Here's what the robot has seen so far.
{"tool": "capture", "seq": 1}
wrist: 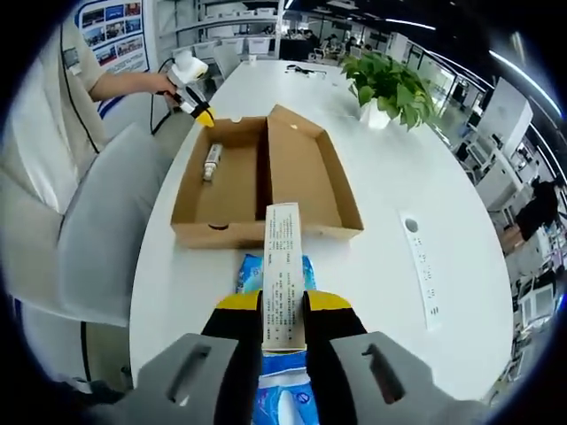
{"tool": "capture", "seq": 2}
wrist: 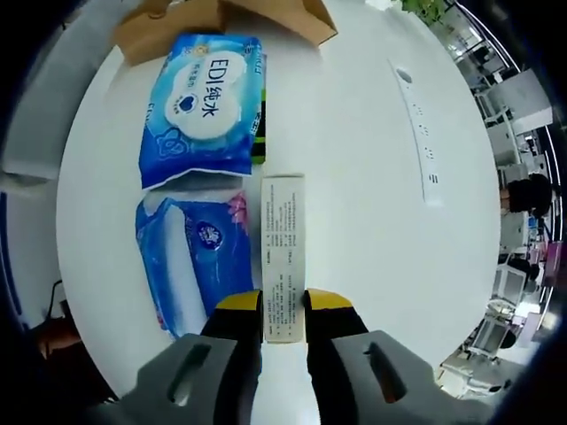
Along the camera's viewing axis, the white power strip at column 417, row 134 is 223 millimetres out.
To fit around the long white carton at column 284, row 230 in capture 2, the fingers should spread 27 millimetres.
